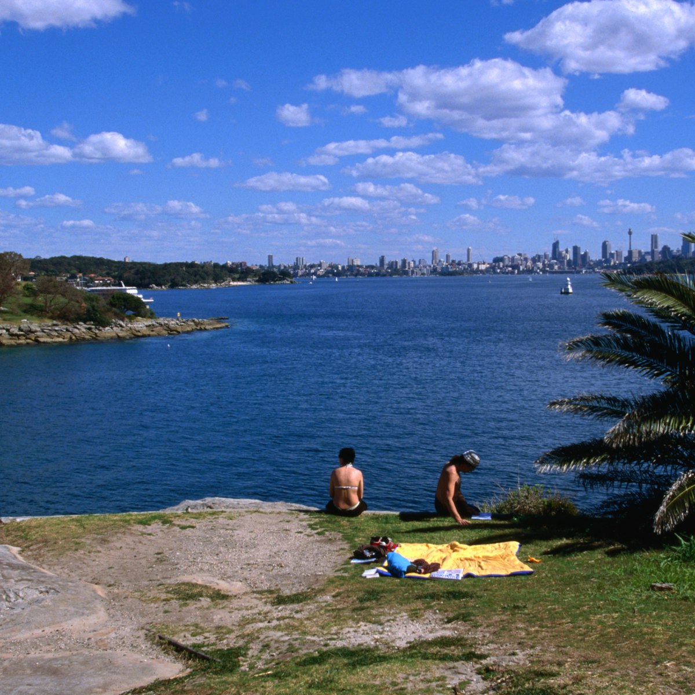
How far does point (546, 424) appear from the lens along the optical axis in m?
31.3

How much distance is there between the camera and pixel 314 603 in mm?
8711

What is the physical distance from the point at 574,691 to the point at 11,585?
21.9 ft

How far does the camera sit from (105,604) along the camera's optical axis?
891 centimetres

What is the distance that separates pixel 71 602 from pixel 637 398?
978 centimetres

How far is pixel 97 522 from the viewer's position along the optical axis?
12.3 meters

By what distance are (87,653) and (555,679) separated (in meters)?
4.67

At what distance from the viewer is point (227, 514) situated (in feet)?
43.5

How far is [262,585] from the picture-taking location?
9.66 meters

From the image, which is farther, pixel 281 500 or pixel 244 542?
pixel 281 500

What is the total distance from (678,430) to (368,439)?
770 inches

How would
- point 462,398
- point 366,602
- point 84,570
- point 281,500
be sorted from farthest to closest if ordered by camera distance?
point 462,398 → point 281,500 → point 84,570 → point 366,602

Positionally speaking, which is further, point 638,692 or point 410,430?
point 410,430

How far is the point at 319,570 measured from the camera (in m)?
10.2

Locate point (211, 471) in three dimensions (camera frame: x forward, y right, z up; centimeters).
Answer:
(2638, -489, -445)

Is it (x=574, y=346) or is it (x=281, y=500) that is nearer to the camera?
(x=574, y=346)

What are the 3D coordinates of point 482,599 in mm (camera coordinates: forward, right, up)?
(8328, 1531, -2848)

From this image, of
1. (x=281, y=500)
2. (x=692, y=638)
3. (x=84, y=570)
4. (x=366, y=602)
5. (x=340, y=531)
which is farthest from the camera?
(x=281, y=500)

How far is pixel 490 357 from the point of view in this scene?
5500 centimetres

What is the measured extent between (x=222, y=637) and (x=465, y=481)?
17334 millimetres

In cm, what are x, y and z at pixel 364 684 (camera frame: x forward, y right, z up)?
(609, 14, -279)

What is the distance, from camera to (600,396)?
1328 centimetres

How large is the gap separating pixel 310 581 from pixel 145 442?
23.0 m
